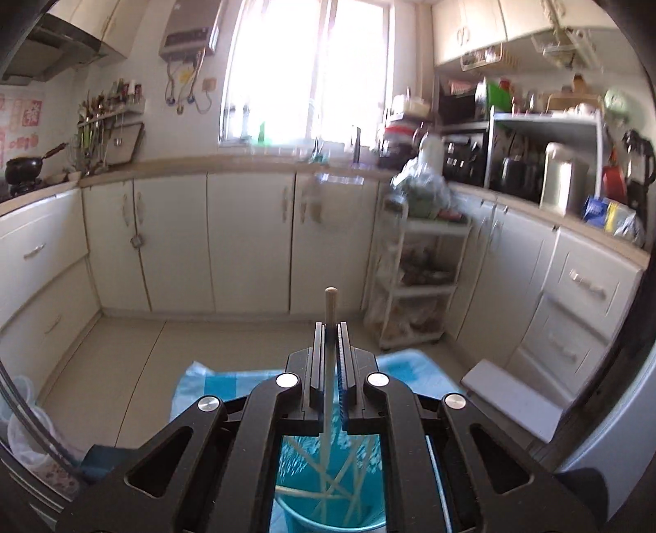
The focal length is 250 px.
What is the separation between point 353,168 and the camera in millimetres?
990

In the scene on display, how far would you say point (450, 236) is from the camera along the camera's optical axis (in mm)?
1074

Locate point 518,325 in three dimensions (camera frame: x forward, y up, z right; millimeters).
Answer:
(704, -214, 697)

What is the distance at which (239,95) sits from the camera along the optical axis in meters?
1.235

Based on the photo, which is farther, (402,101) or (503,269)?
(402,101)

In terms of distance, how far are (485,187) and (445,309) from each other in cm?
64.2

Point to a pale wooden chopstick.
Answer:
(330,304)

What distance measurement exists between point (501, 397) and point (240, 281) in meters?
1.107

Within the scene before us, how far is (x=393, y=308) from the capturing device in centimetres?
106.6

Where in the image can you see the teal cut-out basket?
(328,521)

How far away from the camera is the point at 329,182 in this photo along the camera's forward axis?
0.867 meters

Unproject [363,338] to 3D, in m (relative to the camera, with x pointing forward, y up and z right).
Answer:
(1.167, -0.343, 0.175)

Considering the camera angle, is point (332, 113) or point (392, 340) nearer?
point (392, 340)

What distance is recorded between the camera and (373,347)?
1.112m

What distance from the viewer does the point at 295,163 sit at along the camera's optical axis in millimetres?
947

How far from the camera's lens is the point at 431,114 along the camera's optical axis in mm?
1196

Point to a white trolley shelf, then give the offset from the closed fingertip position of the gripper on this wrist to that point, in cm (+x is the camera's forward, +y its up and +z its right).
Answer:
[414,287], offset (84.8, -4.9, 35.8)

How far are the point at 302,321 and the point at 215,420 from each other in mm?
1217

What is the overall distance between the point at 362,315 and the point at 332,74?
1.515 m

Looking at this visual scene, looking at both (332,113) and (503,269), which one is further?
(332,113)
